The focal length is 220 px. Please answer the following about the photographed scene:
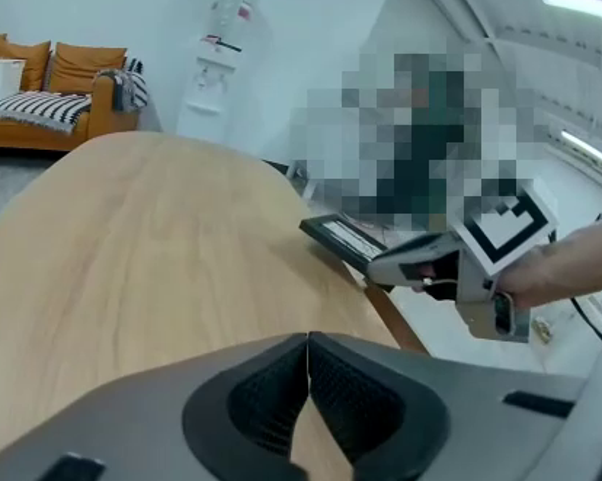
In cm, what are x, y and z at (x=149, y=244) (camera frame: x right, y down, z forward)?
(-17.8, 0.6, 22.9)

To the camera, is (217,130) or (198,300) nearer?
(198,300)

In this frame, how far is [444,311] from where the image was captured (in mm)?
1207

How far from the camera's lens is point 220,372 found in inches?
2.75

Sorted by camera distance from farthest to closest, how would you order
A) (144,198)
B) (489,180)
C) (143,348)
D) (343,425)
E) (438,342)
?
(438,342) → (144,198) → (143,348) → (489,180) → (343,425)

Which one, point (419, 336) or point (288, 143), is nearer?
point (419, 336)

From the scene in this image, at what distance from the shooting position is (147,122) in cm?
130.0

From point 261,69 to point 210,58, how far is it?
0.50m

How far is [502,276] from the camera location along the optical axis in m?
0.14

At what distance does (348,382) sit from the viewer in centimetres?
7.7

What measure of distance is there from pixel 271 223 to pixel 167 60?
64.63 inches

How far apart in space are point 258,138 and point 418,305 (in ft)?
5.69

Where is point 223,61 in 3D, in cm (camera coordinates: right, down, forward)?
(-47.3, -106.3, 104.1)

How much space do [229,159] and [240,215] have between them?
28.0 cm

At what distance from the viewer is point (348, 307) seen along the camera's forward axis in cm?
27.8

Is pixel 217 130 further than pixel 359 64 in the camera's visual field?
No

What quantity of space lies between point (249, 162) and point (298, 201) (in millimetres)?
217

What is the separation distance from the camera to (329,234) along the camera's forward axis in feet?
1.01

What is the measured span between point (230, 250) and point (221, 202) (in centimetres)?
12.4

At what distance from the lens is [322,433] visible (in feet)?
0.48

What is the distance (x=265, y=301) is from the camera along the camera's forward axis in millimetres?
237

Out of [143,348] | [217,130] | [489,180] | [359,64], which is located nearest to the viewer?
[489,180]

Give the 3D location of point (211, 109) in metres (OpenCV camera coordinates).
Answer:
(-0.570, -0.823, 1.202)
